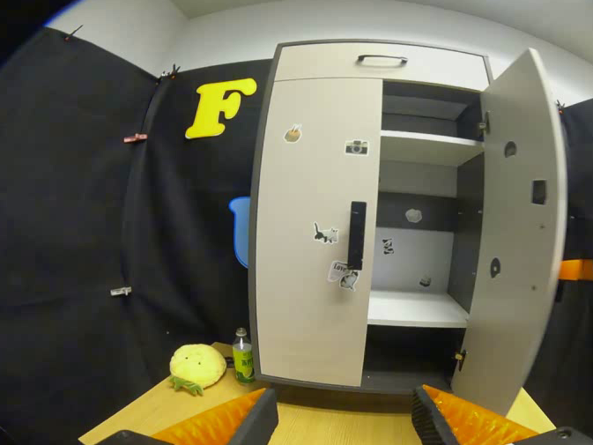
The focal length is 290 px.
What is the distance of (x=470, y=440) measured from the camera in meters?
0.06

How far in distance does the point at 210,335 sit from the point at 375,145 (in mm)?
1040

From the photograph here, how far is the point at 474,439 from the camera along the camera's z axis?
0.06 meters

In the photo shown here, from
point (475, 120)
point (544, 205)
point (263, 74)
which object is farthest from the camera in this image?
point (263, 74)

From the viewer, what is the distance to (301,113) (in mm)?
583

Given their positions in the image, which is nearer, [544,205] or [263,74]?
[544,205]

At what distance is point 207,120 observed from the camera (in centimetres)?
106.1

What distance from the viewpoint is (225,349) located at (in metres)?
1.00

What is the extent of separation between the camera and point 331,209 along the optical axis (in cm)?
56.3

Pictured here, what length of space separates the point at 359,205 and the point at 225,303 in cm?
78.7

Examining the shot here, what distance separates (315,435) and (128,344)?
0.91m

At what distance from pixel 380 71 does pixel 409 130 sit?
0.33m

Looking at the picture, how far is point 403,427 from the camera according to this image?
48.4 centimetres

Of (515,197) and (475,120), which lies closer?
(515,197)

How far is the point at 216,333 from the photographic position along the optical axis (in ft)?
3.52

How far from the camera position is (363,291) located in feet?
1.79

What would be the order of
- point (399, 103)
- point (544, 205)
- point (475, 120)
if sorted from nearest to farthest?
point (544, 205), point (475, 120), point (399, 103)

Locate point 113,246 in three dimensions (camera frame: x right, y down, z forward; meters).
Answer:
(-0.752, 0.075, 0.970)

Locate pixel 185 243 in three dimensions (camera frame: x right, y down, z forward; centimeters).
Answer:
(-44.7, 8.2, 106.8)

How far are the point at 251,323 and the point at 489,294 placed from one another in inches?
20.49

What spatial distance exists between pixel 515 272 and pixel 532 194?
143 mm

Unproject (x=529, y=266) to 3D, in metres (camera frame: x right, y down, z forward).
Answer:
(0.325, 0.060, 0.293)

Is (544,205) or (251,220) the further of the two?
(251,220)
